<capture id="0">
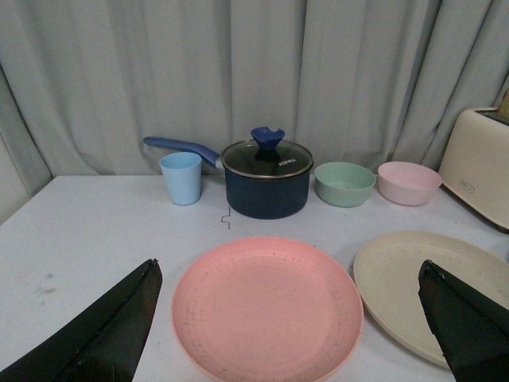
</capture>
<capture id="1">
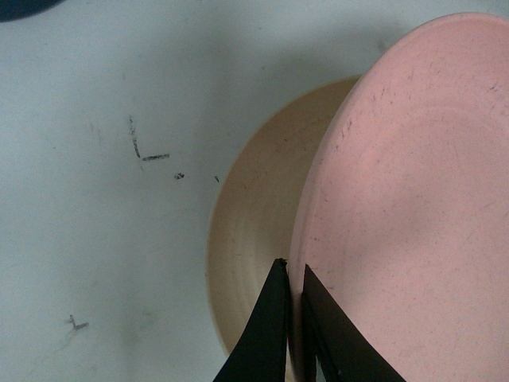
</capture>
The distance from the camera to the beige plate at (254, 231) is 19 centimeters.
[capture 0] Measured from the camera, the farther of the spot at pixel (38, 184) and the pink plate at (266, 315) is the spot at pixel (38, 184).
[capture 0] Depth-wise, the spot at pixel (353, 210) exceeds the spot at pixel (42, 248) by 10 centimeters.
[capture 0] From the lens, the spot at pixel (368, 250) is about 47 centimeters away.
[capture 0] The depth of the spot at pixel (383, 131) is 66 centimeters.
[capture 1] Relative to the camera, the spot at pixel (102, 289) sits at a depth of 19 centimeters.
